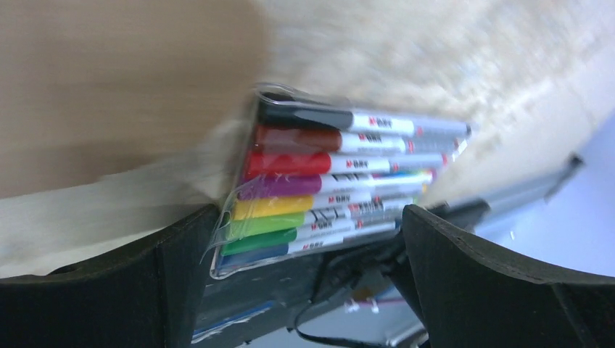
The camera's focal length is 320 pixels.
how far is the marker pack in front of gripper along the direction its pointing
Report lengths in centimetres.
2.7
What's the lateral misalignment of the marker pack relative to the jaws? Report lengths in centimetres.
1.7 to the right
